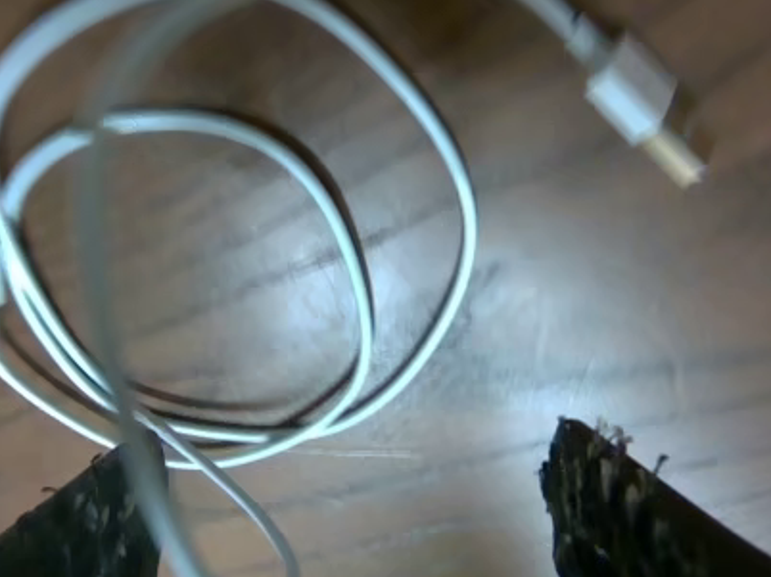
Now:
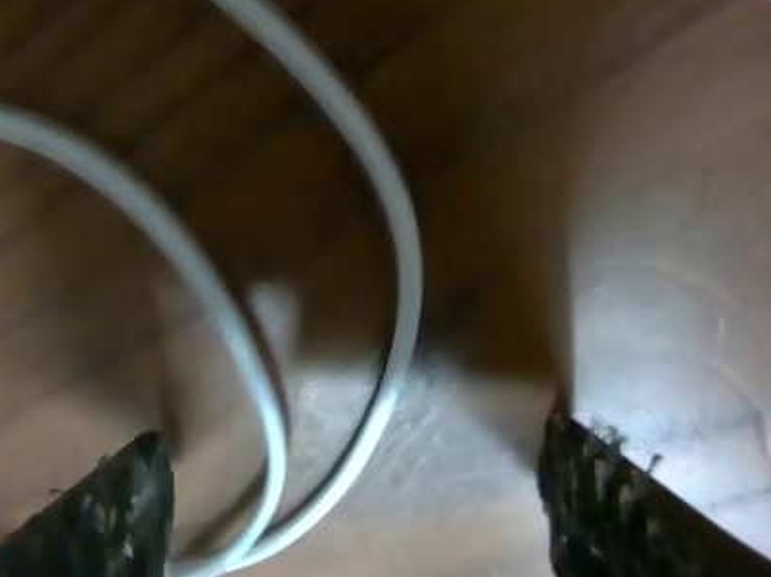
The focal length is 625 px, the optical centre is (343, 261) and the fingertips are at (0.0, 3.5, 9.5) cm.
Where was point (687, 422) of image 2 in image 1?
[628, 366]
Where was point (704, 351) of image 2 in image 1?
[644, 320]
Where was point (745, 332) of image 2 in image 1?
[667, 312]
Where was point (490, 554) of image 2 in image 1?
[488, 445]
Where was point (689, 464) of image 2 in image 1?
[626, 394]
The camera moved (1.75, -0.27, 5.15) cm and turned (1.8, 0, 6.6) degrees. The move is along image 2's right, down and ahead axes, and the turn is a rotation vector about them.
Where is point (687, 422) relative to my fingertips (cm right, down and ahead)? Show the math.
Same point in image 1: (628, 366)
Lens distortion: small
With the camera's turn undone = (628, 366) rotated by (-1.8, 0, -6.6) degrees = (641, 353)
Shift in y = 353 - 422 = -69 px
Pixels from centre = 353 - 261 = 92 px
Depth = (focal length * move down - pixels from centre * move ahead) / shift = (625 * (-0.27) - 92 * 5.15) / (-69) = (-168.75 - 473.8) / (-69) = -642.55 / (-69) = 9.3 cm
Right of the camera = (x - centre x) * depth / focal length = (687 - 343) * 9.3 / 625 = 5.1 cm
Down from the camera = (y - centre y) * depth / focal length = (422 - 261) * 9.3 / 625 = 2.4 cm
Offset = (right, down, depth) - fingertips = (5.1, 2.4, 9.3) - (0.0, 3.5, 9.5) = (5.1, -1.1, -0.2) cm
Between the fingers? no
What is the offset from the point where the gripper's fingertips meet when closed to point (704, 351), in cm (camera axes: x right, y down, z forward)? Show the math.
Same point in image 1: (644, 320)
Lens distortion: small
With the camera's turn undone = (644, 320) rotated by (-1.8, 0, -6.6) degrees = (651, 305)
Shift in x = 651 - 704 = -53 px
Pixels from centre = 651 - 343 = 308 px
Depth = (focal length * move right - pixels from centre * move ahead) / shift = (625 * 1.75 - 308 * 5.15) / (-53) = (1093.75 - 1586.2) / (-53) = -492.45 / (-53) = 9.3 cm
Right of the camera = (x - centre x) * depth / focal length = (704 - 343) * 9.3 / 625 = 5.4 cm
Down from the camera = (y - centre y) * depth / focal length = (351 - 261) * 9.3 / 625 = 1.3 cm
Offset = (right, down, depth) - fingertips = (5.4, 1.3, 9.3) - (0.0, 3.5, 9.5) = (5.4, -2.2, -0.2) cm
Between the fingers? no
